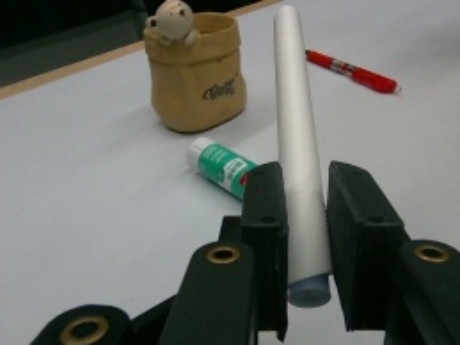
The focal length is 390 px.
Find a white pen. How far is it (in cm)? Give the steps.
Pixel: (297, 134)
Endpoints: (280, 157), (319, 155)
Size in pixels = sqrt((319 - 280)^2 + (157 - 155)^2) = 39 px
Physical size: about 1.3 cm
Distance = focal length * physical size / size in pixels = 390 * 1.3 / 39 = 13.0 cm
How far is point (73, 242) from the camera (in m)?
0.239
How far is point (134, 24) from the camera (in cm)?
177.9
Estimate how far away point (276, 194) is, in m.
0.093
